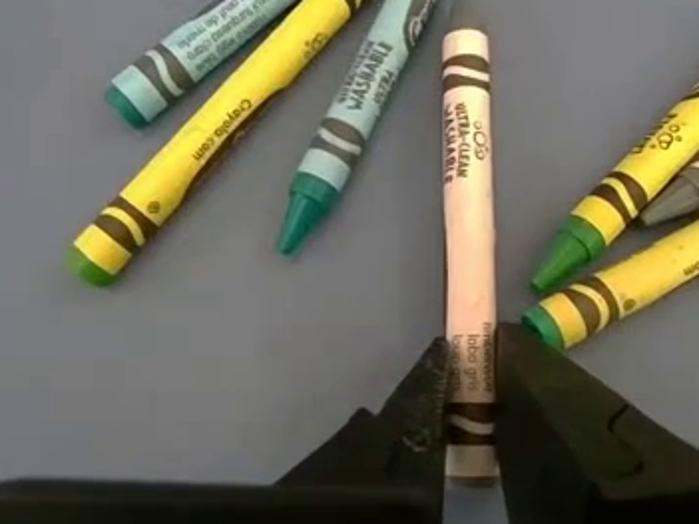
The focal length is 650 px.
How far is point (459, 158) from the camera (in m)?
0.101
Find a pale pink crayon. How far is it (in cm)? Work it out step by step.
Position in the image: (465, 220)
Opposite edges: (465, 28), (472, 485)
Size in pixels = √((472 - 465)² + (485 - 28)²) = 457 px
Physical size ≈ 7.2 cm
Depth = focal length · physical size / size in pixels = 650 · 7.2 / 457 = 10.2 cm
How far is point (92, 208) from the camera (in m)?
0.106
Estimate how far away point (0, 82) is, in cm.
11.1
